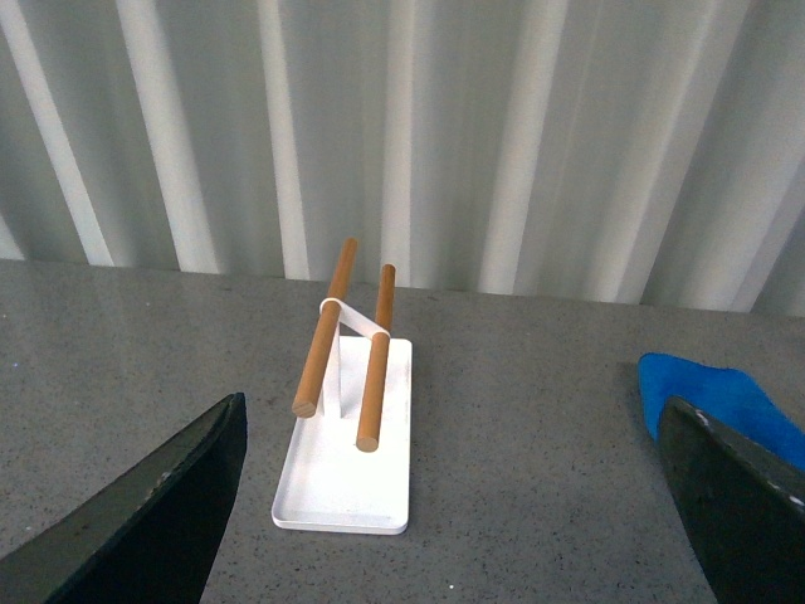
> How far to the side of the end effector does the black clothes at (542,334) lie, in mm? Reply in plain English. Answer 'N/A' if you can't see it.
N/A
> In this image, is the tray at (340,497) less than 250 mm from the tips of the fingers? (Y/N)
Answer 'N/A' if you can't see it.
N
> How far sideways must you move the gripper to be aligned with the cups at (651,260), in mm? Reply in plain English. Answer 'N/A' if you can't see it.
N/A
